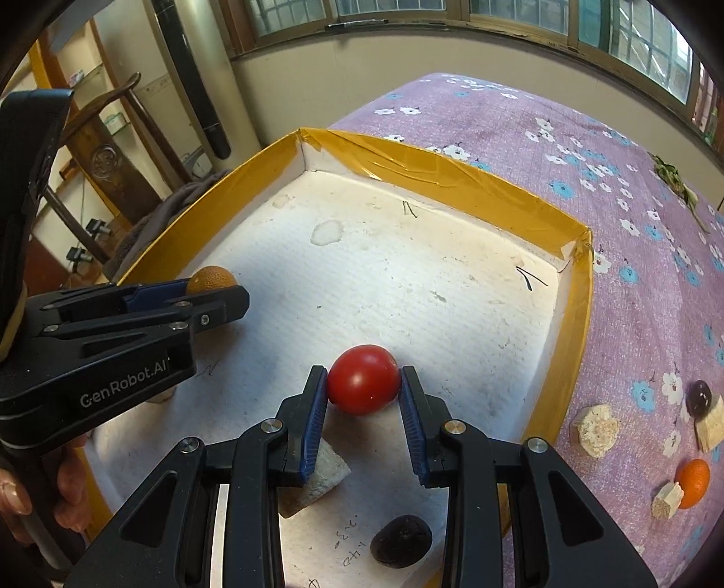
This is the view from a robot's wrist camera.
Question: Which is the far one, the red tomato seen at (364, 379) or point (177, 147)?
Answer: Point (177, 147)

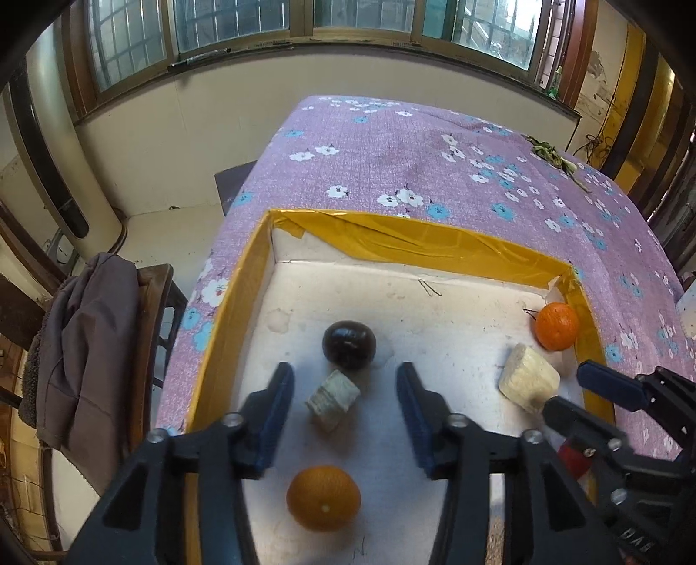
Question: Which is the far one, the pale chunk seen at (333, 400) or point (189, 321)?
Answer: Point (189, 321)

